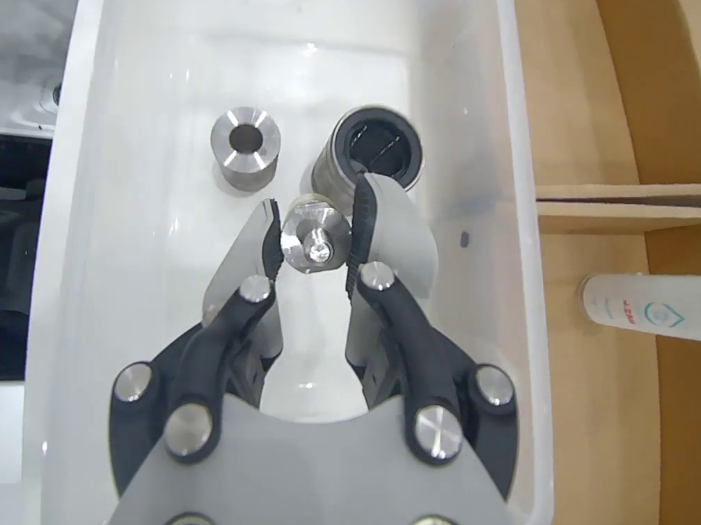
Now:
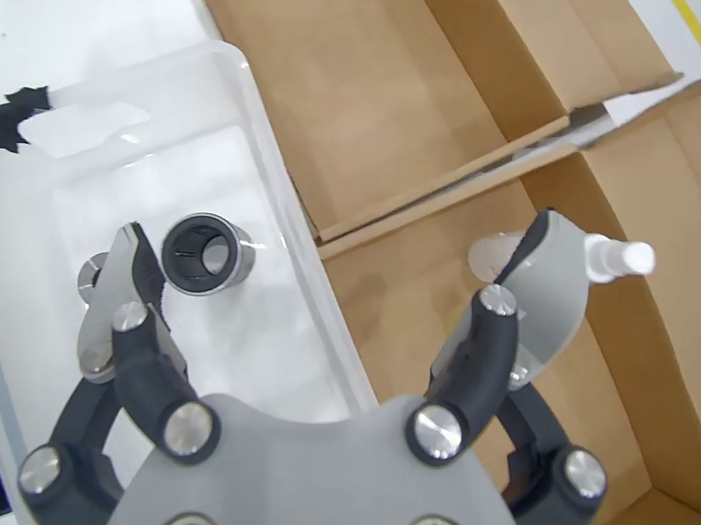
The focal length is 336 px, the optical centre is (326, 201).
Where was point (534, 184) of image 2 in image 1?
[658, 247]
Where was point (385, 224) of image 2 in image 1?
[565, 210]
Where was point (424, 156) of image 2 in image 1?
[569, 173]
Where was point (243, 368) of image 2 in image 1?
[323, 313]
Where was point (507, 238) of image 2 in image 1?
[655, 280]
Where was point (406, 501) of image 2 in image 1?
on the gripper
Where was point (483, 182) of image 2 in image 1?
[660, 211]
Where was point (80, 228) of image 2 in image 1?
[204, 87]
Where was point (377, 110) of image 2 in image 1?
[539, 109]
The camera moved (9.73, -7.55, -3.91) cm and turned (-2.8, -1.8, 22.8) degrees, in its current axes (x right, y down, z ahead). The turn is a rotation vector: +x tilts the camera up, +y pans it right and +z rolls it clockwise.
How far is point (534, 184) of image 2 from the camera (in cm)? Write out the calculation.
In image 1: (658, 247)
Lens distortion: too large to triangulate
Estimated depth ≈ 28.9 cm
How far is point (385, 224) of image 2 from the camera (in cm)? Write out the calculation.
In image 1: (565, 210)
Lens distortion: too large to triangulate
Estimated depth ≈ 22.3 cm
